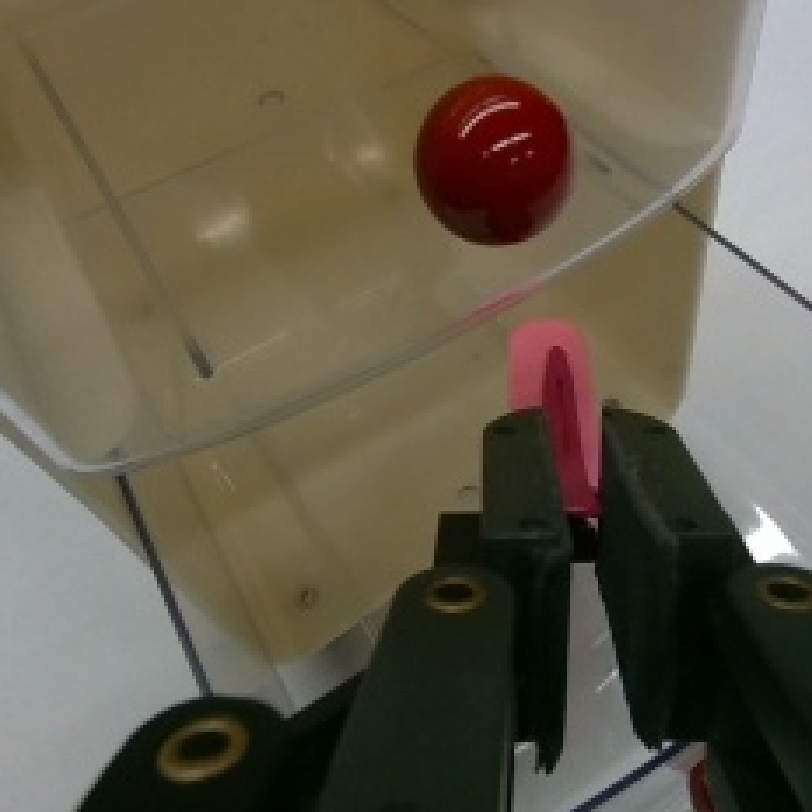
The distance between the lens and the round red knob @ (491, 155) is 0.08 meters.
